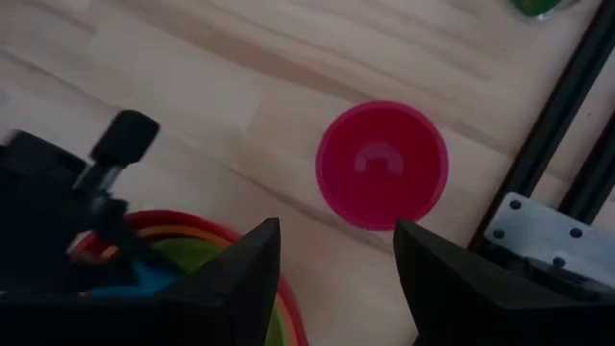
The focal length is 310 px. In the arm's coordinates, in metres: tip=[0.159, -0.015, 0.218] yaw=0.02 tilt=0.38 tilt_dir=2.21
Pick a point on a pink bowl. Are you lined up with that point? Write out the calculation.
Pink bowl: at (381, 163)
Going straight down, the gripper lands at: (366, 182)
Gap right in the image: about 0.014 m
Gap up in the image: about 0.019 m
Image right, in the arm's axes = (cos(yaw), sin(yaw)) = (cos(0.02), sin(0.02)) = (1.000, 0.020)
Image up, in the arm's axes = (-sin(yaw), cos(yaw)) = (-0.020, 1.000)
Move = gap right * image right + gap up * image up = 0.014 * (1.000, 0.020) + 0.019 * (-0.020, 1.000) = (0.014, 0.019) m
Goal = tip + move = (0.159, -0.015) + (0.014, 0.019) = (0.173, 0.004) m
Distance to move = sqrt(0.014^2 + 0.019^2) = 0.024 m
Lined up (within 0.02 m)? 0.024 >= 0.02, so no
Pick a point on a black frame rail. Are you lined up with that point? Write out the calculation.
Black frame rail: at (553, 126)
Going straight down, the gripper lands at: (366, 182)
Gap right in the image: about 0.166 m
Gap up in the image: about 0.054 m
Image right, in the arm's axes = (cos(yaw), sin(yaw)) = (cos(0.02), sin(0.02)) = (1.000, 0.020)
Image up, in the arm's axes = (-sin(yaw), cos(yaw)) = (-0.020, 1.000)
Move = gap right * image right + gap up * image up = 0.166 * (1.000, 0.020) + 0.054 * (-0.020, 1.000) = (0.165, 0.057) m
Goal = tip + move = (0.159, -0.015) + (0.165, 0.057) = (0.324, 0.042) m
Distance to move = sqrt(0.165^2 + 0.057^2) = 0.175 m
Lined up (within 0.02 m)? 0.175 >= 0.02, so no
